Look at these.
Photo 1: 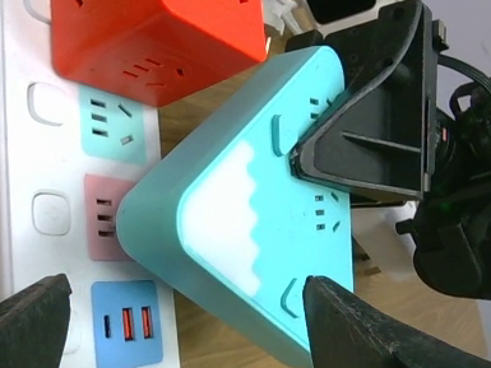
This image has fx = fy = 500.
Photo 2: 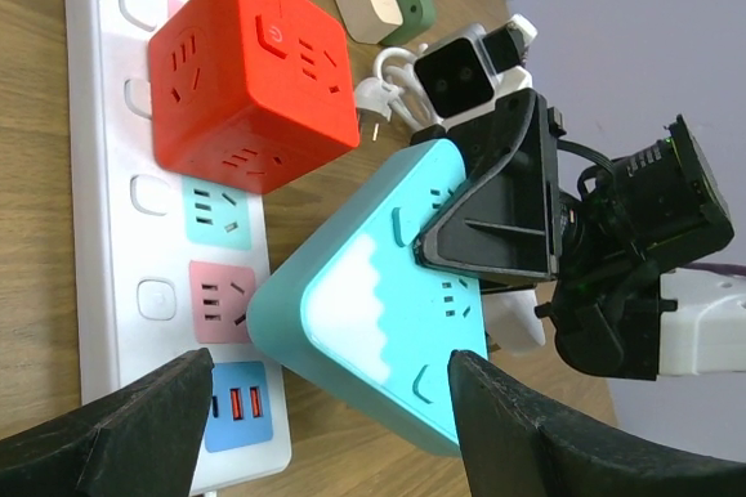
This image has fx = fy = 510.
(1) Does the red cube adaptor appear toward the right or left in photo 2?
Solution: Left
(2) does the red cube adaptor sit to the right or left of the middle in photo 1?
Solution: Left
